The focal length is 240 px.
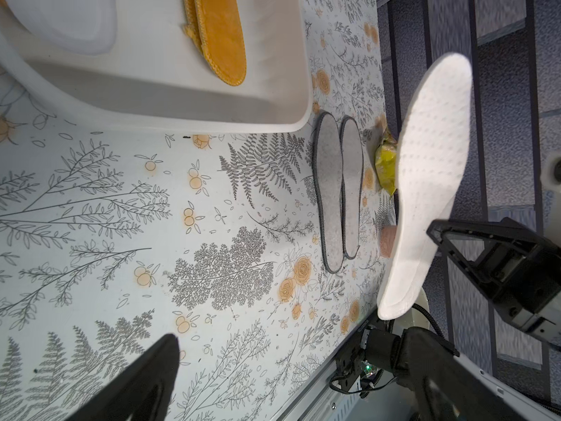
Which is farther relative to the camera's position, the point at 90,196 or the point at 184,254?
the point at 184,254

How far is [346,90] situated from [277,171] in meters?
0.261

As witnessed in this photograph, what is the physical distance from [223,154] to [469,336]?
30.05 inches

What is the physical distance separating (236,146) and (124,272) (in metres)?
0.163

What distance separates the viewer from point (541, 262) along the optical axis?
18.5 cm

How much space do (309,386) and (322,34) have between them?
546 millimetres

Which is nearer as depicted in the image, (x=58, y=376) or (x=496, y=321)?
(x=58, y=376)

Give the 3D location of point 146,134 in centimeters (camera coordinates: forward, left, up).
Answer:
(21.7, 11.9, 6.3)

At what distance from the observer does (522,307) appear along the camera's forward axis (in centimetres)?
19.0

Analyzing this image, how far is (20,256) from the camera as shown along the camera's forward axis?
163mm

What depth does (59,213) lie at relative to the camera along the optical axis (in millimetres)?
176

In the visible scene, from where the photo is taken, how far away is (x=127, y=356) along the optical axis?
202mm

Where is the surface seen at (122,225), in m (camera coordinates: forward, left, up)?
(0.203, 0.131, -0.012)

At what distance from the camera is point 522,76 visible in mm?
471

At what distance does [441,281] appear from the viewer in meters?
0.638

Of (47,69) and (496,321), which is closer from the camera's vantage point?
(47,69)

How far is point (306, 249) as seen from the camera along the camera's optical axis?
36.6 cm
